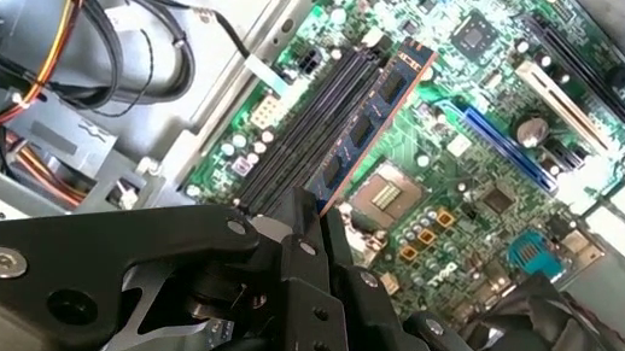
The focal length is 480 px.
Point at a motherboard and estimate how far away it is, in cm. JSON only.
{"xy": [455, 107], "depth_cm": 30.7}
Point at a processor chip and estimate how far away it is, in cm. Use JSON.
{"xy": [474, 35], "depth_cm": 28.4}
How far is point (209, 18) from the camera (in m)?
0.28
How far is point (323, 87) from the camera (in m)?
0.29
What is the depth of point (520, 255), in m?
0.35
